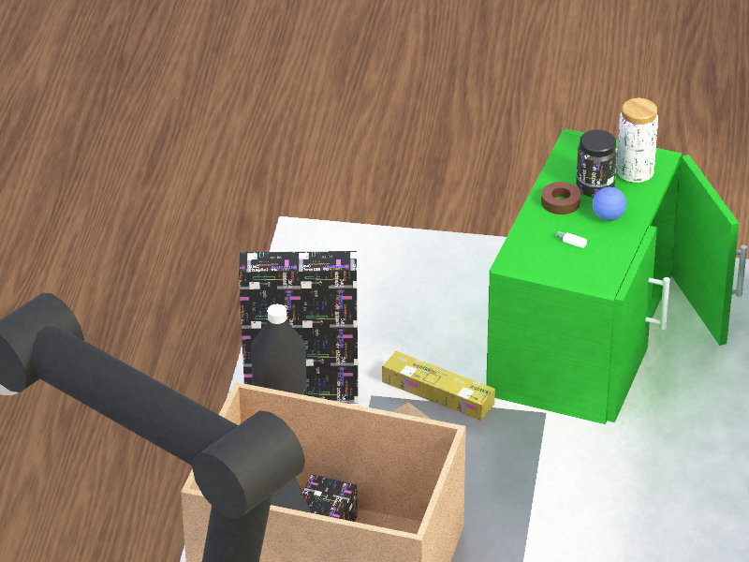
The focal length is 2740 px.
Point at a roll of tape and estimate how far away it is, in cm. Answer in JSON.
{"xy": [561, 204], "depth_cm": 458.8}
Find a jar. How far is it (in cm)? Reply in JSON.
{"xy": [637, 140], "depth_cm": 459.9}
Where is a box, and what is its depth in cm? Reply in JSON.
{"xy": [438, 385], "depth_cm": 462.1}
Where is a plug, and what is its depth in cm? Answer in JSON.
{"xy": [571, 239], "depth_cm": 452.9}
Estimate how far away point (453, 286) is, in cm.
488.0
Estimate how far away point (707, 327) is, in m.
4.783
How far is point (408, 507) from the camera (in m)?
4.409
